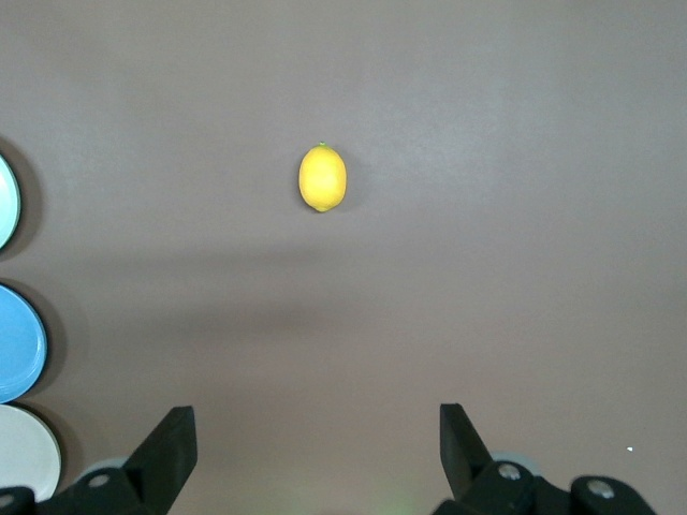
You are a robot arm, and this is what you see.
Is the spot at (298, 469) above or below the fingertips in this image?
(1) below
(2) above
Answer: 1
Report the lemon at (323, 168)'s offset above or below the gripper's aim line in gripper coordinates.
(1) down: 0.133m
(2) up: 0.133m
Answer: 2
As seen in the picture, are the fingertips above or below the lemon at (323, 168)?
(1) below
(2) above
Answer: 1
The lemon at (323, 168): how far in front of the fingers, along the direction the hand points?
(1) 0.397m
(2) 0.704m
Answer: 1
